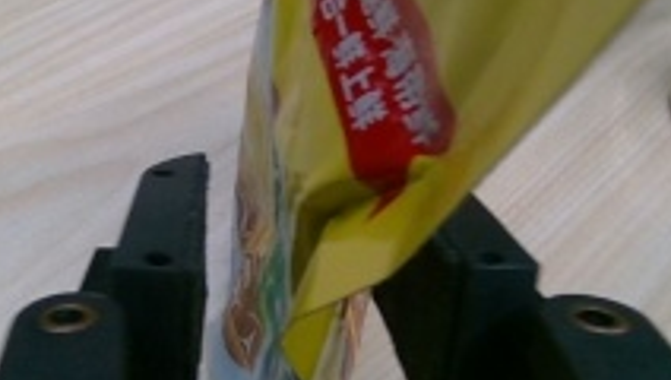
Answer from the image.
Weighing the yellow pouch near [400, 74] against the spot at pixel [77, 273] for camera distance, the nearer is the yellow pouch near [400, 74].
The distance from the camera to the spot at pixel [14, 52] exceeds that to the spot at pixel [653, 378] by 15.8 cm.
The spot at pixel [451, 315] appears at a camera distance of 8.3 cm.
